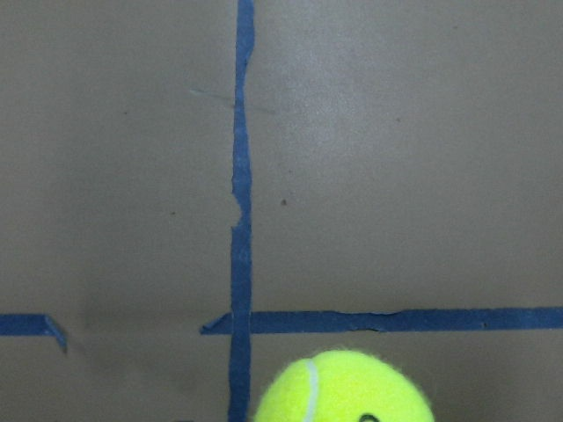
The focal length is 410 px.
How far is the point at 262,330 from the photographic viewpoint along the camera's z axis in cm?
19.0

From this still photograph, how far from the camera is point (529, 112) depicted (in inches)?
8.43

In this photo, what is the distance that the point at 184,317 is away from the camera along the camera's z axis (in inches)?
7.51

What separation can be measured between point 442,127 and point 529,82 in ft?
0.182

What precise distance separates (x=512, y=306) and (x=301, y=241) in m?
0.105

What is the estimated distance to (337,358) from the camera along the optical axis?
14.8cm

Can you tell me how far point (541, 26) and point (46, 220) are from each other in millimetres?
283

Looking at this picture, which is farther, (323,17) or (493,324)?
(323,17)

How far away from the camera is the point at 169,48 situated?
0.221 metres

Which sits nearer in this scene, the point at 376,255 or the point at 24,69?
the point at 376,255

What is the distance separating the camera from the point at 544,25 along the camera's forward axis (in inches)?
8.88

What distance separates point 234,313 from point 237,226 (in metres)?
0.042

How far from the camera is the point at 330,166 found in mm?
207

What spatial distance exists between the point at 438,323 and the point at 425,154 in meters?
0.084

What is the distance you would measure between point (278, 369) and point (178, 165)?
110mm

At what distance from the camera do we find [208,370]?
18.6 centimetres

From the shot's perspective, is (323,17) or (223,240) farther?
(323,17)

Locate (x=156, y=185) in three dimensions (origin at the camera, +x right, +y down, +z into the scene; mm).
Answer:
(-64, -12, 205)

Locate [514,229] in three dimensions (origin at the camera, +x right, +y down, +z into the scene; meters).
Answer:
(0.114, 0.010, 0.201)

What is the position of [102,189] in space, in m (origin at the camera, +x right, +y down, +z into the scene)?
(-0.090, -0.010, 0.204)

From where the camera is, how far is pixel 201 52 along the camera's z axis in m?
0.221
